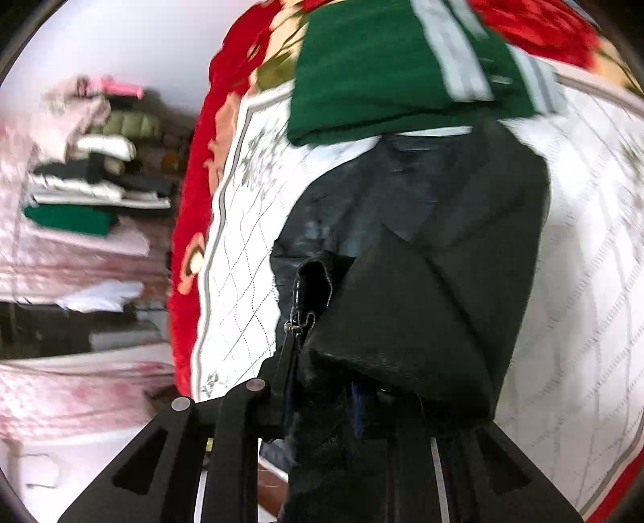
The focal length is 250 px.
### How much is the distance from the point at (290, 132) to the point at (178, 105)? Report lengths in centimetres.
About 167.5 centimetres apart.

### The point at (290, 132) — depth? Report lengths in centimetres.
That's 28.1 centimetres.

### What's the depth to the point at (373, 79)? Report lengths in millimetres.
That's 188 millimetres.

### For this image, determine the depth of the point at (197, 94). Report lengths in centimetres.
That's 116.0 centimetres.

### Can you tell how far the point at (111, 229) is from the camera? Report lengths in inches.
41.3 inches from the camera.

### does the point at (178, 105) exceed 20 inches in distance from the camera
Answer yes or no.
Yes.

